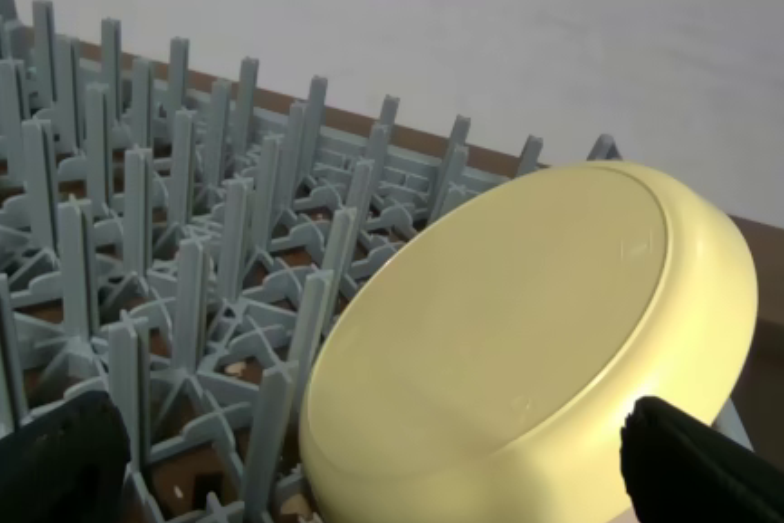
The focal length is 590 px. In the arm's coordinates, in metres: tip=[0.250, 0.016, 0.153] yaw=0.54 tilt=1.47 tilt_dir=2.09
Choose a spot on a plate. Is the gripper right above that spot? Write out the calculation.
Plate: pixel (551, 342)
Going straight down, the gripper lands: below the picture
Gap right in the picture ≈ 0.062 m
Gap up in the picture ≈ 0.064 m
Picture right, in the arm's axes = (cos(yaw), sin(yaw)) = (cos(0.54), sin(0.54)) = (0.858, 0.514)
Picture up, in the arm's axes = (-sin(yaw), cos(yaw)) = (-0.514, 0.858)
Move = gap right × picture right + gap up × picture up = 0.062 × (0.858, 0.514) + 0.064 × (-0.514, 0.858) = (0.020, 0.087) m
New position = tip + move = (0.250, 0.016) + (0.020, 0.087) = (0.270, 0.103) m
Length of the move = √(0.020² + 0.087²) = 0.089 m
Lined up (within 0.02 m)? 0.089 ≥ 0.02, so no
